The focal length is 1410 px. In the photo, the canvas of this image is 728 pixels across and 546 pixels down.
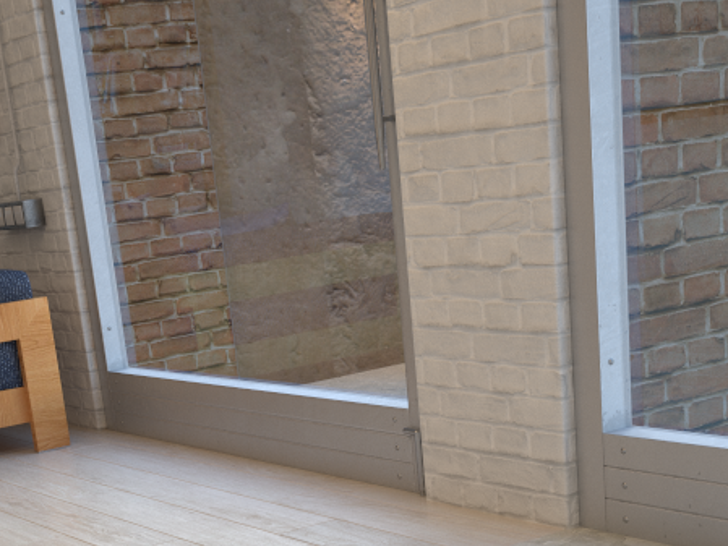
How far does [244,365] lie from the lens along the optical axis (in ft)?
15.0

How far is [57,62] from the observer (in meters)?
5.23

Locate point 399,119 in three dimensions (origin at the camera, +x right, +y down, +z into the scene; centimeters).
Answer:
(8, -35, 362)

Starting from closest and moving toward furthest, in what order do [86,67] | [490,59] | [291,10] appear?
[490,59]
[291,10]
[86,67]

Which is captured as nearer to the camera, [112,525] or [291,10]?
[112,525]

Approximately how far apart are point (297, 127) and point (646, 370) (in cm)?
141

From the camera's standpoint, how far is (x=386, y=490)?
3869 mm

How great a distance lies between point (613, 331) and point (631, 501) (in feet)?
1.22

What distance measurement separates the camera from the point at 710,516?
2.97 meters

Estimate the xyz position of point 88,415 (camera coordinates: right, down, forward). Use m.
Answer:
(-1.05, 0.52, 5.41)

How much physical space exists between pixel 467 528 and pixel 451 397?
14.1 inches

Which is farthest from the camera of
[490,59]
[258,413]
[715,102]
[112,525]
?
[258,413]

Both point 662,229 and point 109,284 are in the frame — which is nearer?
point 662,229

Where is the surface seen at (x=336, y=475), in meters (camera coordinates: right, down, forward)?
(-0.07, 0.57, 4.10)

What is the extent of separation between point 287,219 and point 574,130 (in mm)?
1264

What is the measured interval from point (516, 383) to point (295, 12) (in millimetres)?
1304

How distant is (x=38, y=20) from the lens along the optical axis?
17.2 feet

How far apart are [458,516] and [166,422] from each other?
172 centimetres

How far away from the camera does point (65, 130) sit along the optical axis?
5266 millimetres

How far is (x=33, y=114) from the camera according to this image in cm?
539

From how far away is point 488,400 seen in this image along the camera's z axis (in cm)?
346

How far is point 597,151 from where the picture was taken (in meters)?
3.17
